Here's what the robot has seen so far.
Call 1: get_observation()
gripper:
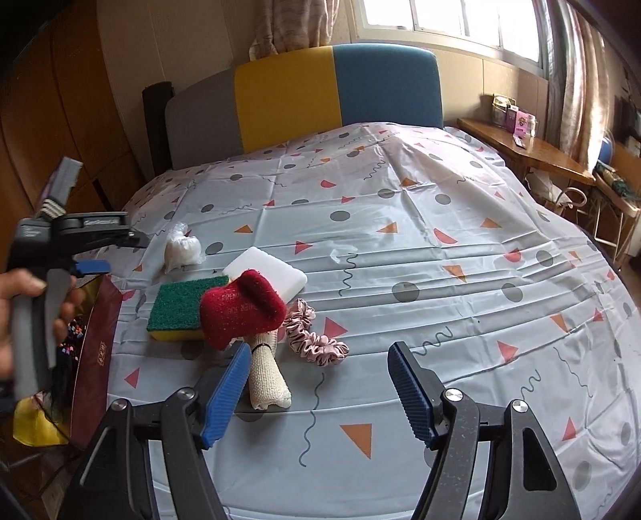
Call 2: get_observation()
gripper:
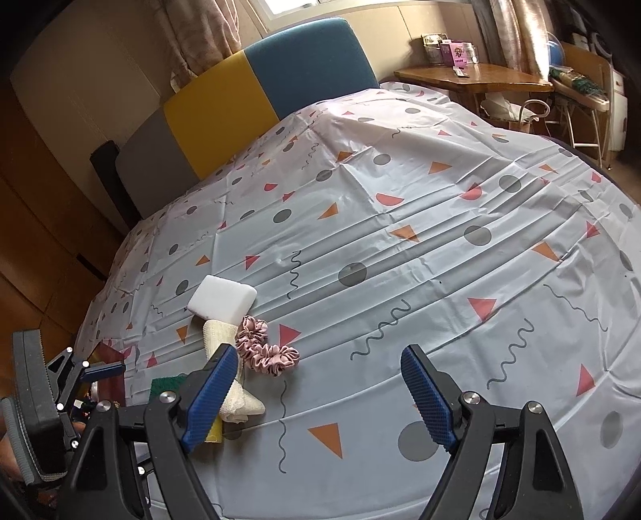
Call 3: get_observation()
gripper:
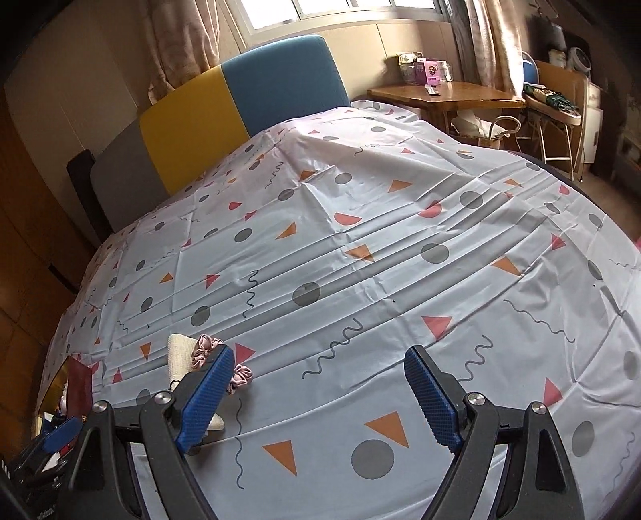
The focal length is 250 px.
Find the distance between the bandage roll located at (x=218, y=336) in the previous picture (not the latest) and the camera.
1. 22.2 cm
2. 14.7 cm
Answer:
1
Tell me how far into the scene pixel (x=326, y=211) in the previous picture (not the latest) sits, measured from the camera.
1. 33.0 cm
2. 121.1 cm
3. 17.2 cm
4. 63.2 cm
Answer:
1
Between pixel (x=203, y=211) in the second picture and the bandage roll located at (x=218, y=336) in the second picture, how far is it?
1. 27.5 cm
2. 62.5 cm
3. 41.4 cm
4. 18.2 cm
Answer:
3
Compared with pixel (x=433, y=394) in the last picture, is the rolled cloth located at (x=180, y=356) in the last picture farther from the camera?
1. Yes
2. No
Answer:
1
